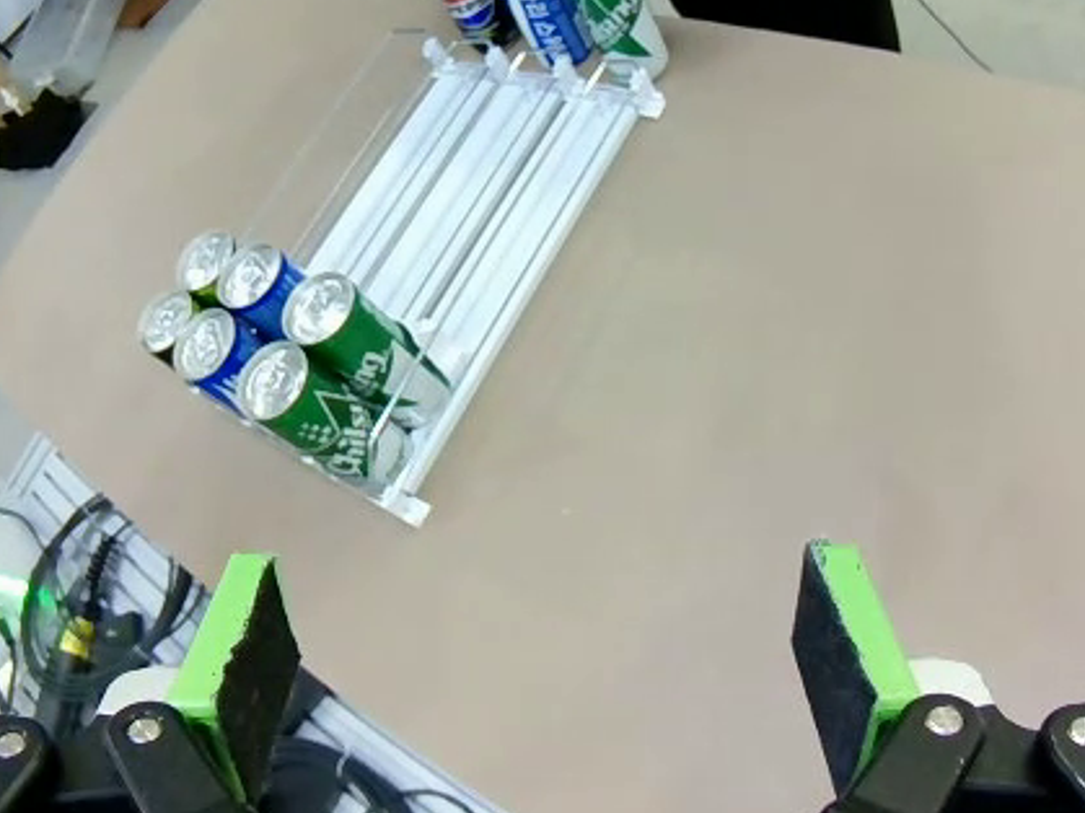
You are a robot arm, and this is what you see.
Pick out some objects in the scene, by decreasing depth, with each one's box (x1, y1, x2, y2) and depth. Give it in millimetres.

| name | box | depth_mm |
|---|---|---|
| white can rack | [246, 34, 666, 526] | 760 |
| blue soda can | [218, 243, 303, 342] | 595 |
| blue soda can | [173, 308, 264, 414] | 580 |
| green soda can | [236, 342, 409, 482] | 556 |
| green soda can | [285, 272, 451, 430] | 555 |

